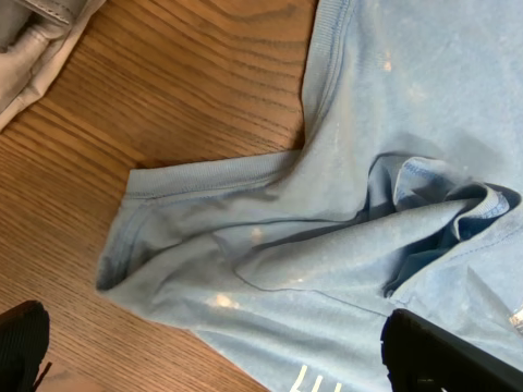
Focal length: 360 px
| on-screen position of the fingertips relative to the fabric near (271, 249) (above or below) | below |
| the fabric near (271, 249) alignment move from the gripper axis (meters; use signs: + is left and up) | (-0.034, -0.054) |
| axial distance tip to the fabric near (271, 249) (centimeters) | 11.2 |
